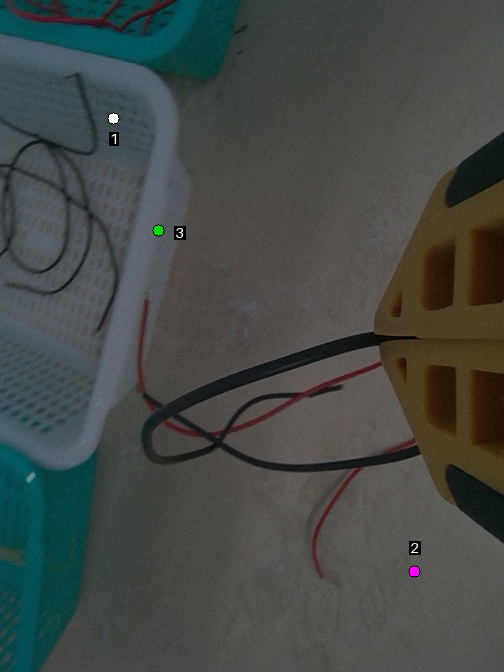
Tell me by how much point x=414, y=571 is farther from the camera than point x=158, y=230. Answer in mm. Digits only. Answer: 69
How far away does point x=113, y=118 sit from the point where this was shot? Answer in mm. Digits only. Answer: 294
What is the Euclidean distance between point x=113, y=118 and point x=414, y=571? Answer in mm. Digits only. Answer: 404
